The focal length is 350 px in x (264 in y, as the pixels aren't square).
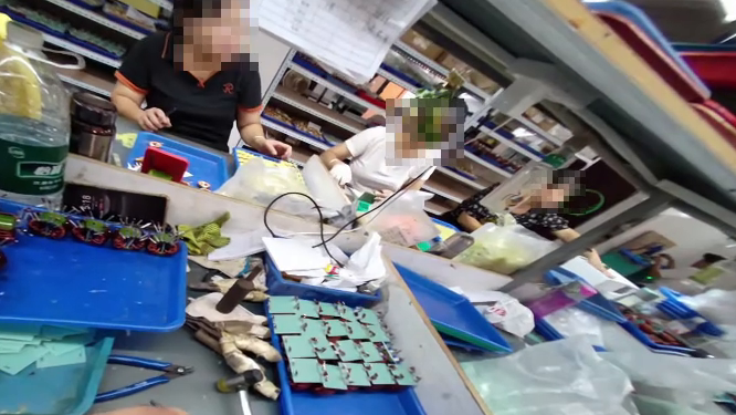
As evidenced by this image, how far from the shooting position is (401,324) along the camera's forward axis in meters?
0.647

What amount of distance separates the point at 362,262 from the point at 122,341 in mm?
500

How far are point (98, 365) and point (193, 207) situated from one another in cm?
40.9

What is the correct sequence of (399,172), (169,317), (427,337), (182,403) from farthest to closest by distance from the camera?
1. (399,172)
2. (427,337)
3. (169,317)
4. (182,403)

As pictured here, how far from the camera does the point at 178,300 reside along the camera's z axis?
15.78 inches

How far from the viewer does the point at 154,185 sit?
567 mm

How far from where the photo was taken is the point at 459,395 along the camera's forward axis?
502 millimetres

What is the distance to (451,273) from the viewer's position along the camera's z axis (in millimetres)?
1039

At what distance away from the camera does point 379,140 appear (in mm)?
1575

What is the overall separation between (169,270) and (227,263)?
5.69 inches

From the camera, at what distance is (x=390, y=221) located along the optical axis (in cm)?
91.8

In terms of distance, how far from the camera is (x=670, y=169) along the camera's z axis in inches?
40.02

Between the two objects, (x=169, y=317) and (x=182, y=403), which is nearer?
(x=182, y=403)

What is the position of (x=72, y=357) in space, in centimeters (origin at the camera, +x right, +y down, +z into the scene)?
(-33.1, 21.8, 29.5)

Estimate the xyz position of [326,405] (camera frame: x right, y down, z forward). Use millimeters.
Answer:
(-49, 374, 439)

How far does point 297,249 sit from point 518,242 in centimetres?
79.2

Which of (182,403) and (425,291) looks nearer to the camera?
(182,403)

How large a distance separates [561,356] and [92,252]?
90.1cm

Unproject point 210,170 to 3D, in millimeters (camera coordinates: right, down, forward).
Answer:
(-445, -149, 992)

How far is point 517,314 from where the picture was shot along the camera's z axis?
1.039 meters

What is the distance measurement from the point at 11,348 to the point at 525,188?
97.5cm

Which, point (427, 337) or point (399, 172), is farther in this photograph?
point (399, 172)

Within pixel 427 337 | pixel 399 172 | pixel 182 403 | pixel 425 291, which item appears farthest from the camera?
pixel 399 172
